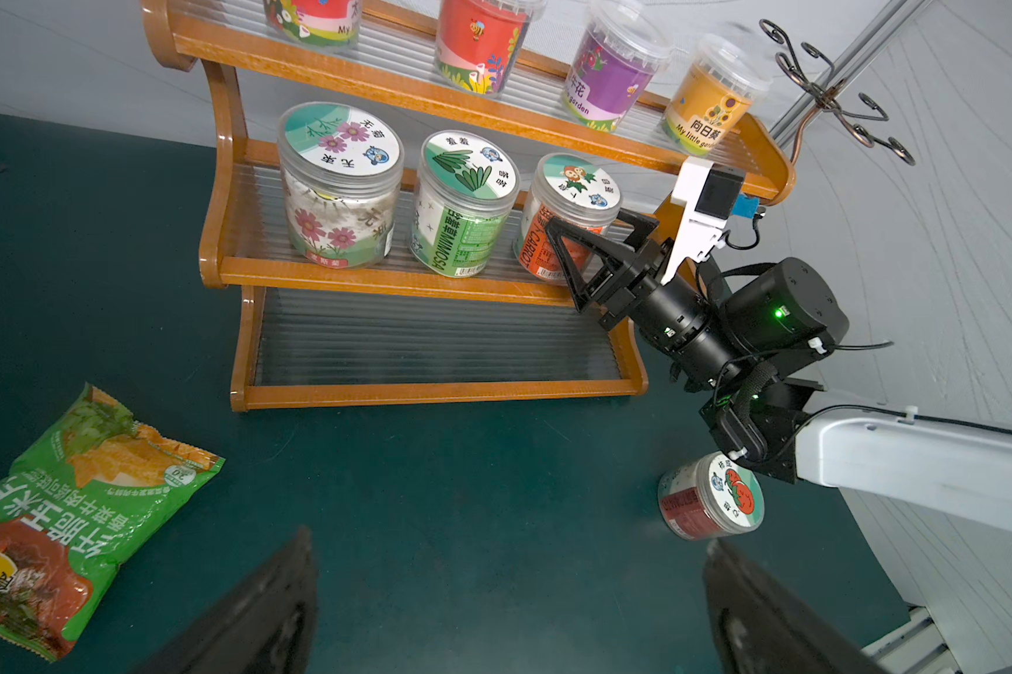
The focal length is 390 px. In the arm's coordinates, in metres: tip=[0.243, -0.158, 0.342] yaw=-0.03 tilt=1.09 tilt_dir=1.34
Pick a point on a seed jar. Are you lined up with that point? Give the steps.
Seed jar: at (341, 156)
Spot straight below the gripper: (385, 599)
Error right in the picture ≈ -0.089 m
Error up in the picture ≈ 0.233 m
Picture right, in the arm's axes = (cos(yaw), sin(yaw)) = (cos(-0.03), sin(-0.03)) = (1.000, -0.030)
Picture up, in the arm's axes = (-sin(yaw), cos(yaw)) = (0.030, 1.000)
Move = error right · picture right + error up · picture up = -0.089 · (1.000, -0.030) + 0.233 · (0.030, 1.000) = (-0.082, 0.236) m
Goal = tip + move = (0.243, -0.158) + (-0.082, 0.236) = (0.161, 0.078) m
Distance to move = √((-0.082)² + 0.236²) = 0.250 m
Lined up (within 0.02 m)? 0.250 ≥ 0.02, so no
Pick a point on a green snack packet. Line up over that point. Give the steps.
Green snack packet: at (49, 530)
Spot straight below the gripper: (385, 599)
Error right in the picture ≈ -0.235 m
Error up in the picture ≈ 0.035 m
Picture right, in the arm's axes = (cos(yaw), sin(yaw)) = (cos(-0.03), sin(-0.03)) = (1.000, -0.030)
Picture up, in the arm's axes = (-sin(yaw), cos(yaw)) = (0.030, 1.000)
Move = error right · picture right + error up · picture up = -0.235 · (1.000, -0.030) + 0.035 · (0.030, 1.000) = (-0.234, 0.042) m
Goal = tip + move = (0.243, -0.158) + (-0.234, 0.042) = (0.009, -0.116) m
Distance to move = √((-0.234)² + 0.042²) = 0.238 m
Lined up already (within 0.02 m)? 0.238 ≥ 0.02, so no
